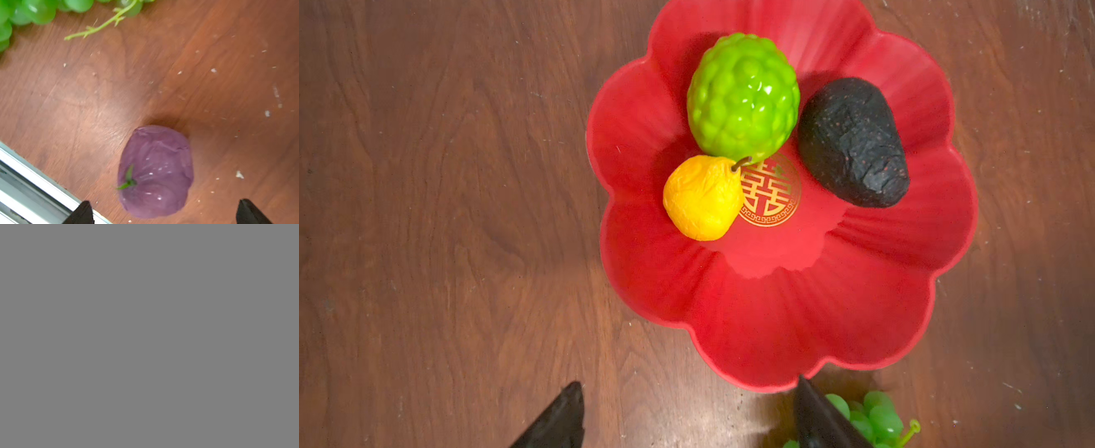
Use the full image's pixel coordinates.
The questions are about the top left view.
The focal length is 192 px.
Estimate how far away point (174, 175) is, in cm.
11.8
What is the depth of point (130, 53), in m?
0.158
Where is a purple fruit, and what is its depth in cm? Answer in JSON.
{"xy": [155, 171], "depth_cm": 11.7}
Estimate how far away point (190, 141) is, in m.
0.167
